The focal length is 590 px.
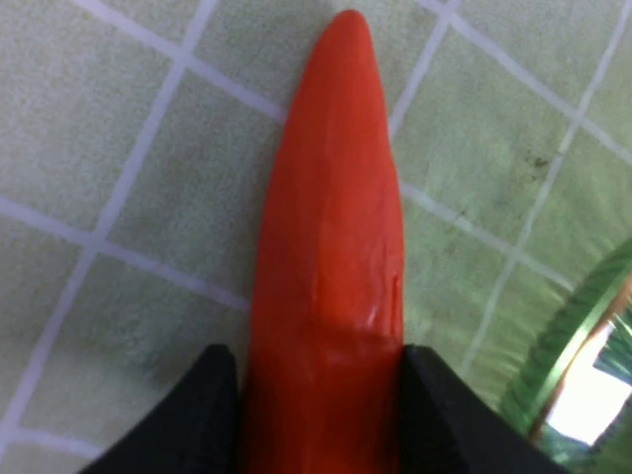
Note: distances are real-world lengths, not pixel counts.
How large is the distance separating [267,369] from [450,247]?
0.213ft

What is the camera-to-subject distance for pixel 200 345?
124mm

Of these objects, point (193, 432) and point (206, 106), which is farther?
point (206, 106)

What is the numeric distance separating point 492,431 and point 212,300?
63mm

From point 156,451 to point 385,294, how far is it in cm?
4.6

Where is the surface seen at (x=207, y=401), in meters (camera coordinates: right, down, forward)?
(-0.017, 0.026, 0.092)

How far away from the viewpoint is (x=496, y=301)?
0.156 meters

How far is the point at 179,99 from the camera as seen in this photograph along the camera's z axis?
0.381ft

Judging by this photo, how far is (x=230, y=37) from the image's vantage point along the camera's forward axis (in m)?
0.119

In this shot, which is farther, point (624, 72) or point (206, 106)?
point (624, 72)

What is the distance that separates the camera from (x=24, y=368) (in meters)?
0.111

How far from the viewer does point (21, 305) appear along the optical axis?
109mm

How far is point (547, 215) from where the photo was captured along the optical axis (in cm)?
15.9

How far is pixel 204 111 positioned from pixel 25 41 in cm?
3.3

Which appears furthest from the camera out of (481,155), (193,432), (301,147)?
(481,155)

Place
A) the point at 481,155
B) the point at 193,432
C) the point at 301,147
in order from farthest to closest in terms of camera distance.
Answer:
the point at 481,155 > the point at 301,147 > the point at 193,432

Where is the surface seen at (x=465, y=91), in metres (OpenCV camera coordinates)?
(0.036, -0.035, 0.144)

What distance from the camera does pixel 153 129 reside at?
4.52 inches

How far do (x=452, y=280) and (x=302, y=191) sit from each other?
0.202ft

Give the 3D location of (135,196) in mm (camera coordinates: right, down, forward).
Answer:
(-35, -8, 115)

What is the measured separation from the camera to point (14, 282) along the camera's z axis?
108mm

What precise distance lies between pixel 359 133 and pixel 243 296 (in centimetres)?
4.5

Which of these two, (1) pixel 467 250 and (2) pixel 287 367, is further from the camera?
(1) pixel 467 250
